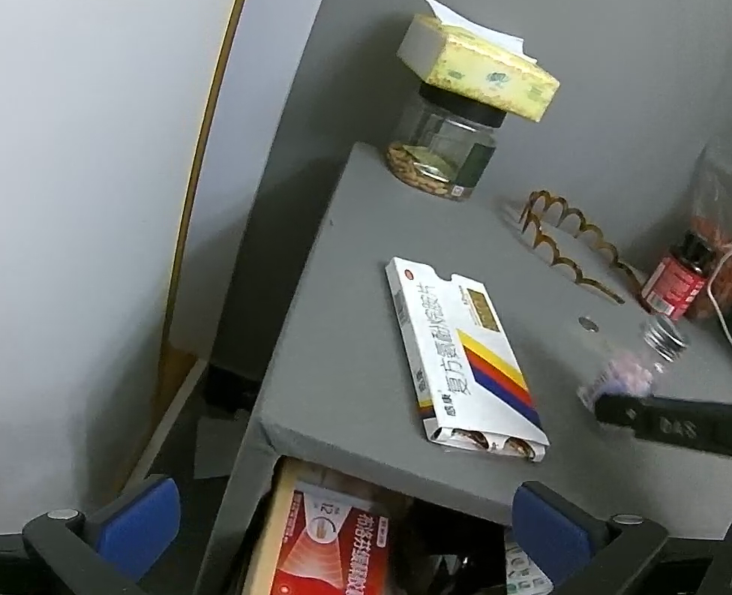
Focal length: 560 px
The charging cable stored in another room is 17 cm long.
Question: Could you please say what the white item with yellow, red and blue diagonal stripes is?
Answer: It is a medicine box with Chinese writing on it.

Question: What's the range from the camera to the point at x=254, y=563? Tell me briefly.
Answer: The point at x=254, y=563 sits about 10.7 in away.

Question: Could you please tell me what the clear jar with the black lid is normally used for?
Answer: Storing food or small items

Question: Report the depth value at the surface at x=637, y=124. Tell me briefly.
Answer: Around 21.6 in.

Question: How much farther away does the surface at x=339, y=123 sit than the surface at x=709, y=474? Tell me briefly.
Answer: It's 9.5 in deeper.

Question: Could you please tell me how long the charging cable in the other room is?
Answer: The charging cable is 17 cm long.

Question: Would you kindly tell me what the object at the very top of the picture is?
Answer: It is a yellow patterned box of tissues.

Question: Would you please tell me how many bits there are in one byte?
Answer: There are eight bits in one byte.

